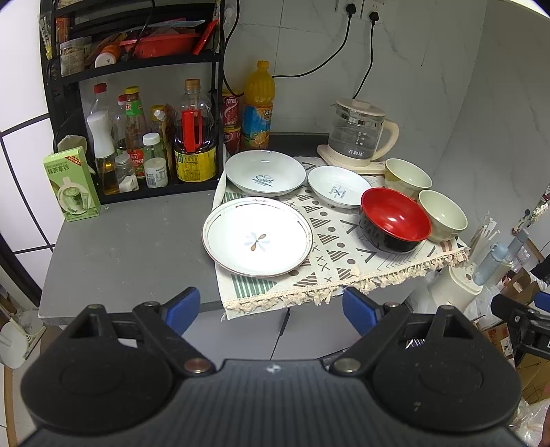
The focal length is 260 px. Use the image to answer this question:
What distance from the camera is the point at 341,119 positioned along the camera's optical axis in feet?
2.049

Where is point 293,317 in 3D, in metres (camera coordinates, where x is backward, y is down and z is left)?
(-0.523, 0.191, -0.046)

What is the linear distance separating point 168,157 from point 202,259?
0.262 metres

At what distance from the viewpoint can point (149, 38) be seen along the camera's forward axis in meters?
0.322

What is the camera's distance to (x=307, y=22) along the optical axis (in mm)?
517

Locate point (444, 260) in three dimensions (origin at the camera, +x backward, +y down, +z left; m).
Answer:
(-0.516, 0.078, -0.419)

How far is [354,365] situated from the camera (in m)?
0.058

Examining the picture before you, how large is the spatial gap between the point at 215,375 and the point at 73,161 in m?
0.509

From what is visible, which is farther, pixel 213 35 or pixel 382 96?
pixel 382 96

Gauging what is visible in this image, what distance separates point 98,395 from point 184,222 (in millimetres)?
474

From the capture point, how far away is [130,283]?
14.70 inches

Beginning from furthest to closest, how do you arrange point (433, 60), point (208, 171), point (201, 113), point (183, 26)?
point (433, 60) → point (208, 171) → point (201, 113) → point (183, 26)

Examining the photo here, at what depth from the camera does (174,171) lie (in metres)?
0.562

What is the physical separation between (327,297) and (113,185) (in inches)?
20.13

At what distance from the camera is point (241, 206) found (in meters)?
0.504

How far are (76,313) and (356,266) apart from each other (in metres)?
0.499

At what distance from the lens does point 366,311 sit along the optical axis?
10.4cm

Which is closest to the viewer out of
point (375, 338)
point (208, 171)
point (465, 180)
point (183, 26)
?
point (375, 338)

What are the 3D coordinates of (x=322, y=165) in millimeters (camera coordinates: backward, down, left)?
(-704, -178, -143)

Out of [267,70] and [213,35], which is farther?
[267,70]

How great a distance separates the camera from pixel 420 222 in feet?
1.557

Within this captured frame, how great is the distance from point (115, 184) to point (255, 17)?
53.3cm

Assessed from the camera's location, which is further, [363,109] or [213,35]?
[363,109]
